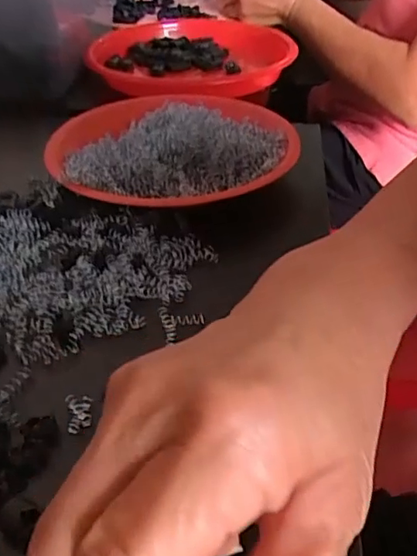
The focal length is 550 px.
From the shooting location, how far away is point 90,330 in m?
0.310

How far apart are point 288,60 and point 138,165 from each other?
11.80 inches

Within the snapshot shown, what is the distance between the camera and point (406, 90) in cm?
68.4

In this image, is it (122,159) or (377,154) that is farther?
(377,154)

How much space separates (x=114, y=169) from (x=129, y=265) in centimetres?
9.6

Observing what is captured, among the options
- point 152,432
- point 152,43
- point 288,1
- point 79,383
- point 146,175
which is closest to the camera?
point 152,432

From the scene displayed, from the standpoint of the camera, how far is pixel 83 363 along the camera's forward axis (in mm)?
289

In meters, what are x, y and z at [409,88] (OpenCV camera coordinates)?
(0.245, -0.230, 0.672)

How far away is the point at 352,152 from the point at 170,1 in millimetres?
425

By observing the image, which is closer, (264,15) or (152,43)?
(152,43)

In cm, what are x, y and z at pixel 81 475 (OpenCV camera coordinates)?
(-3.2, 5.0, 13.9)

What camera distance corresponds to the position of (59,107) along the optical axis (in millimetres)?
589

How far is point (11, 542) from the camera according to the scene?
217 mm

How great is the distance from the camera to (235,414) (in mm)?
122

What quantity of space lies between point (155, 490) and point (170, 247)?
0.252 metres

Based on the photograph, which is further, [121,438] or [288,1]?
[288,1]

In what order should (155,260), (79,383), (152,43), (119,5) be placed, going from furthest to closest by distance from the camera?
1. (119,5)
2. (152,43)
3. (155,260)
4. (79,383)

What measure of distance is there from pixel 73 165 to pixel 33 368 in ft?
0.544

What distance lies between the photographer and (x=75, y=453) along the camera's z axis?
255mm

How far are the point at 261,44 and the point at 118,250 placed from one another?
1.485 feet

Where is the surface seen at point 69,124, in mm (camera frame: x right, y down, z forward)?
(-114, -125, 464)

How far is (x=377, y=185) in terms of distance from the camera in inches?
31.81

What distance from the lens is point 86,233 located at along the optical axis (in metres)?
0.376
